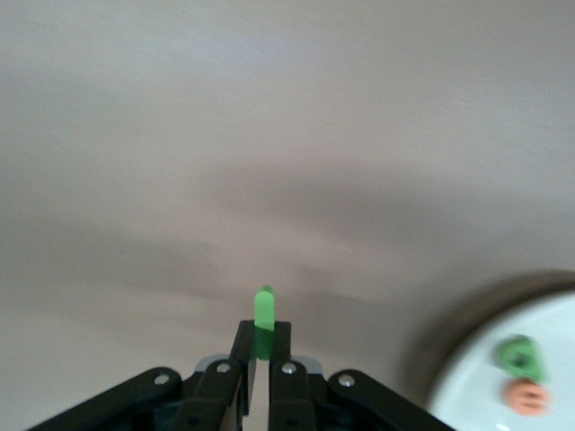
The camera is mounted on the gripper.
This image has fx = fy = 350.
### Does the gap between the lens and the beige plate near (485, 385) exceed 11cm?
yes

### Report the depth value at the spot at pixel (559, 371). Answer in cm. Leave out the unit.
23.0

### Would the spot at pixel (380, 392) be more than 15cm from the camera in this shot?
no

